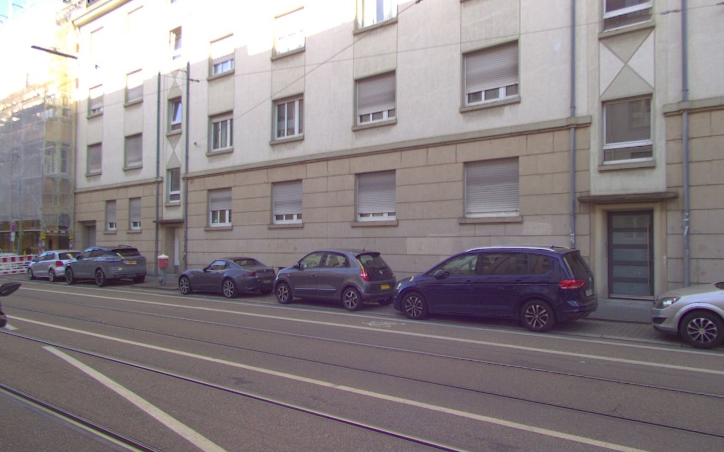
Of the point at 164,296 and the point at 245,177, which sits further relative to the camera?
the point at 245,177

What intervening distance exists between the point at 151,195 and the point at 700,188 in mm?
22701

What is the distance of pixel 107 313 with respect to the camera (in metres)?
12.2

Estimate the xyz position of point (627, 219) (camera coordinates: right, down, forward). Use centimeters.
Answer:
(672, -15, 1352)

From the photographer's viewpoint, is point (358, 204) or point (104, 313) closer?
point (104, 313)

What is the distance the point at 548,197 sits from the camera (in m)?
14.2

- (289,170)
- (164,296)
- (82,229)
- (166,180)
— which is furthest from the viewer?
(82,229)

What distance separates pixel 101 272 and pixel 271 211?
23.8ft

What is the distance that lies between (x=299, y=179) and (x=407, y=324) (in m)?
10.0

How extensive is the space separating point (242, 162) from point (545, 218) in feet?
41.6

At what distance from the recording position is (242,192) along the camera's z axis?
71.3 ft

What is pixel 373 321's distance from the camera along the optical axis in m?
11.6

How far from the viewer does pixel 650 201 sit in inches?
502

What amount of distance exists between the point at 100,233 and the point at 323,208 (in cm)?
1639

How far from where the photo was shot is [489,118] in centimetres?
1533

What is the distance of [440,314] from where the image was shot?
11564 millimetres

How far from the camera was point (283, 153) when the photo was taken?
20.4 metres

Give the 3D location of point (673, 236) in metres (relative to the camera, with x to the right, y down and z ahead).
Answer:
(7.24, 0.24, 12.45)

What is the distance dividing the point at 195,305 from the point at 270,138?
850cm

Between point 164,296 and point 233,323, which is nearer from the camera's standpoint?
point 233,323

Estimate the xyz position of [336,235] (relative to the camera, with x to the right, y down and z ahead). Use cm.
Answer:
(-89, 33, 1860)

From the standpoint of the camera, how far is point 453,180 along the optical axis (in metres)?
16.0

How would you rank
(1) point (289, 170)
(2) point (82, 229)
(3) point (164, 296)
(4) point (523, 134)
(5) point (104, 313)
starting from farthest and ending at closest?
(2) point (82, 229)
(1) point (289, 170)
(3) point (164, 296)
(4) point (523, 134)
(5) point (104, 313)
